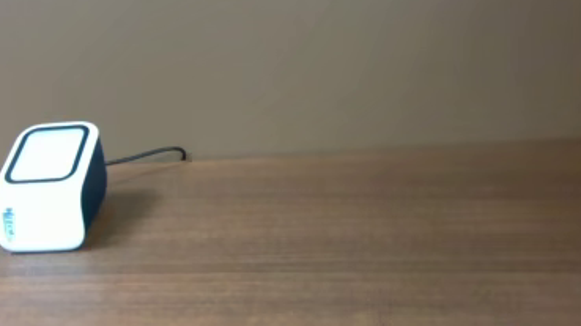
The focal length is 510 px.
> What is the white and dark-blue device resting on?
A brown wood-grain surface
> I want to know how far the scanner at (48, 188) is from the surface at (133, 170). [inches] Reply in plain English.
Between the scanner at (48, 188) and the surface at (133, 170), the distance is 6.8 in.
> Checking: how far is the surface at (270, 147) from the surface at (170, 268) (inches)? Reply in plain English.
Straight-line distance, the surface at (270, 147) to the surface at (170, 268): 9.6 in.
> How far is the surface at (358, 202) from where the picture was taken (inches)? Reply in plain English.
The range from the camera to the surface at (358, 202) is 20.6 in.
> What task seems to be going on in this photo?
No clear task can be seen, as the scene only shows a device sitting on a mostly empty surface.
> In terms of depth, which comes first from the camera: the surface at (170, 268) or the surface at (211, 81)? Reply in plain English.
Of the surface at (170, 268) and the surface at (211, 81), the lower depth value goes to the surface at (170, 268).
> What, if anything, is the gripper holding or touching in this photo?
Nothing visible
